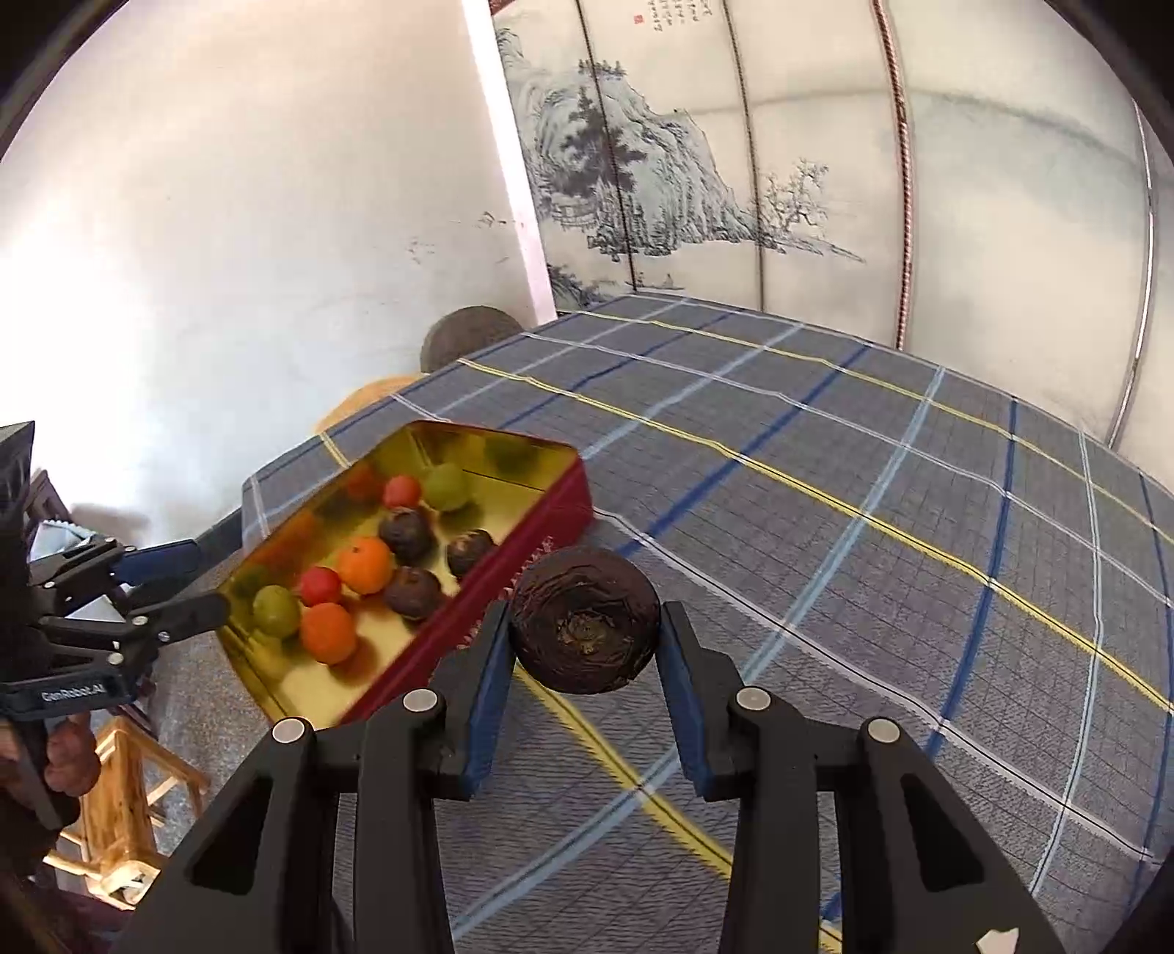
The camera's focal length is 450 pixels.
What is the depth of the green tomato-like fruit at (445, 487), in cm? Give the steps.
Real size ≈ 3.5 cm
Opposite edges: (440, 464), (450, 511)
Size in pixels = √((450 - 440)² + (511 - 464)²) = 48 px
Depth = focal length · real size / size in pixels = 450 · 3.5 / 48 = 32.8 cm
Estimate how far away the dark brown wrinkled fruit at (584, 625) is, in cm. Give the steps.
Real size ≈ 3.8 cm
Opposite edges: (583, 694), (587, 546)
Size in pixels = √((587 - 583)² + (694 - 546)²) = 148 px
Depth = focal length · real size / size in pixels = 450 · 3.8 / 148 = 11.6 cm
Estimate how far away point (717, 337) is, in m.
0.526
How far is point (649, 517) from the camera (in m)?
0.295
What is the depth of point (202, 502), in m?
1.287
